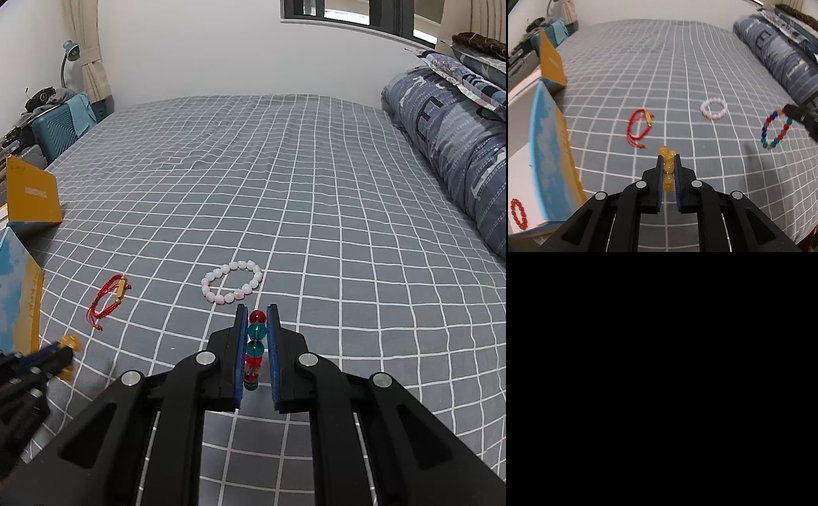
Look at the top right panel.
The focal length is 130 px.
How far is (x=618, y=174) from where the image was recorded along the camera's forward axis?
0.192 metres

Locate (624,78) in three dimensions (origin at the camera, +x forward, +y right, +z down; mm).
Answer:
(354, -112, -137)

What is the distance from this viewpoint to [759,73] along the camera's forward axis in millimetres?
486

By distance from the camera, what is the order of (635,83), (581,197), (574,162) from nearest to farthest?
(581,197)
(574,162)
(635,83)

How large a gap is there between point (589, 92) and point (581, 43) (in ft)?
2.136

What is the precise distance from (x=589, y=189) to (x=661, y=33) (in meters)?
0.856

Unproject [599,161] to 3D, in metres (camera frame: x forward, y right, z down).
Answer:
(0.201, -0.108, 0.060)

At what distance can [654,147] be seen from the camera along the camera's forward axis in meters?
0.222

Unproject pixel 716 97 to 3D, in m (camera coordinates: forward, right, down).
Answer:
(0.316, 0.137, -0.074)

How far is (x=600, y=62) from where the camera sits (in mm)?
436

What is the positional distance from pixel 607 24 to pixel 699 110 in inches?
42.38

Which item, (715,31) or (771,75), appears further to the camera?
(715,31)

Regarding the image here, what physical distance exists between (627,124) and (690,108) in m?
0.141

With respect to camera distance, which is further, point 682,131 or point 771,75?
point 771,75

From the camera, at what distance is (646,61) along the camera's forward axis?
1.424ft

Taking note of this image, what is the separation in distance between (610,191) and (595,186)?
0.093 feet

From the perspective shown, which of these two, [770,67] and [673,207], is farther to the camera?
[770,67]

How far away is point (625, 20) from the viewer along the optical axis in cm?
77.8

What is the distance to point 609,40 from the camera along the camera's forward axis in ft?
1.989

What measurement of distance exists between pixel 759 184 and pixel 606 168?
28.1 centimetres

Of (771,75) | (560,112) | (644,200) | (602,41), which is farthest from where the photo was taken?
(602,41)

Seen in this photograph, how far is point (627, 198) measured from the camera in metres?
0.060

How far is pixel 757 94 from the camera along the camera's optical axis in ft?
1.163
